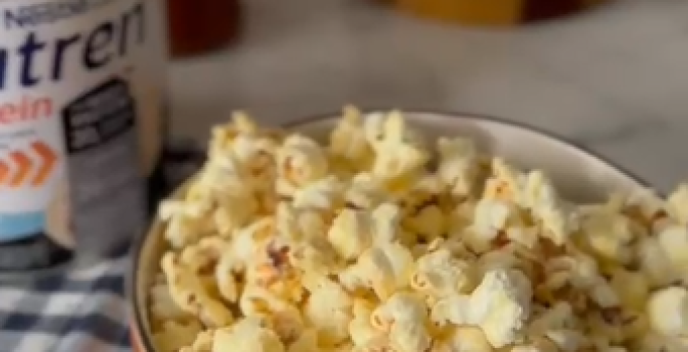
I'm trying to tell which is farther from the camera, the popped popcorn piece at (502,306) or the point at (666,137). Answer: The point at (666,137).
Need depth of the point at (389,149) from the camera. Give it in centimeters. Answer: 74.2 centimeters.
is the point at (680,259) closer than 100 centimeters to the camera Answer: Yes.
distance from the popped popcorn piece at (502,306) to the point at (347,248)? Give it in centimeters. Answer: 7.4 centimeters.
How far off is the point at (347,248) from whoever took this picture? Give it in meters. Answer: 0.680 meters.
